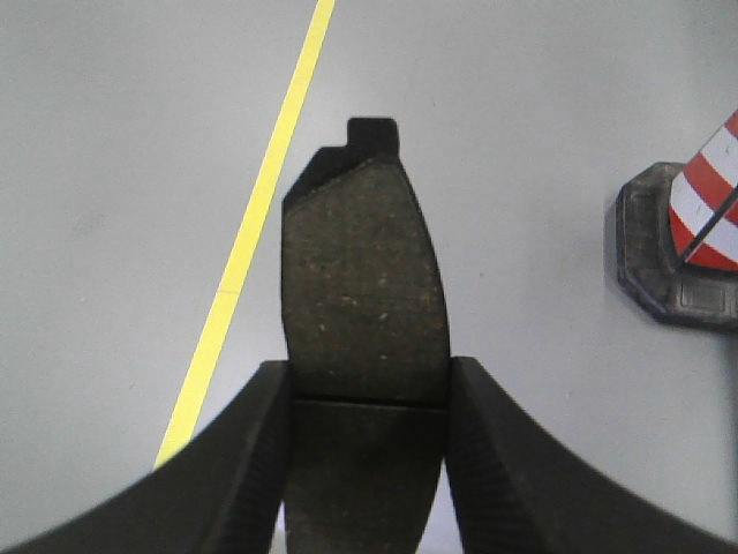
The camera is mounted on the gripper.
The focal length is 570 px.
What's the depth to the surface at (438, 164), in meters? 1.348 m
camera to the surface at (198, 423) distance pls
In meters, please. 1.088 m
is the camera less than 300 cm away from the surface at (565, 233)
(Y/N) Y
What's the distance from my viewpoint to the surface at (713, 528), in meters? 0.935 m
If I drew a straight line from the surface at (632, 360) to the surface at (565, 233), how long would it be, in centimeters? 29.4 cm
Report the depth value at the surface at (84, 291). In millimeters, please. 1269 mm
